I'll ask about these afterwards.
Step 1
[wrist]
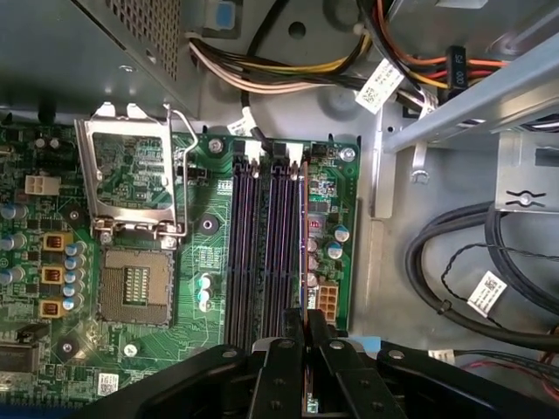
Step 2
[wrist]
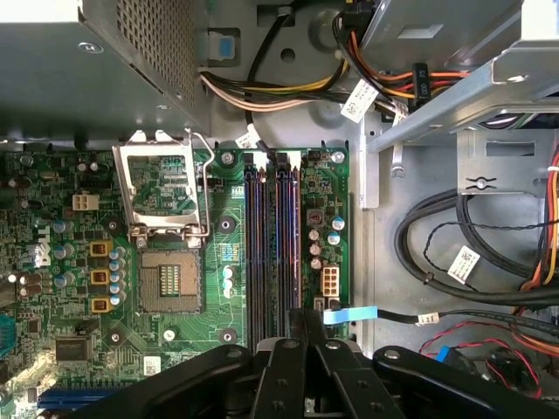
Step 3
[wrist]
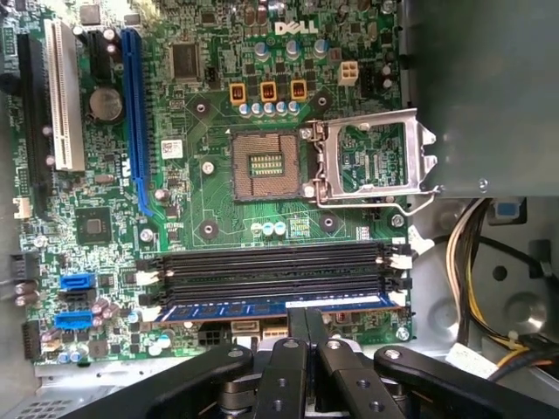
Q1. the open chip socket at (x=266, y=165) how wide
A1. 1.6in.

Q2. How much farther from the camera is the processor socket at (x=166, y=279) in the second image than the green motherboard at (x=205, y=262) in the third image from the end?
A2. 1.4in.

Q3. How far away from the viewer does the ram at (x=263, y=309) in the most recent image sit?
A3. 7.7in.

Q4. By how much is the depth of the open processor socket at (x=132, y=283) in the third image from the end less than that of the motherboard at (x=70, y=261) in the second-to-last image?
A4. 1.5in.

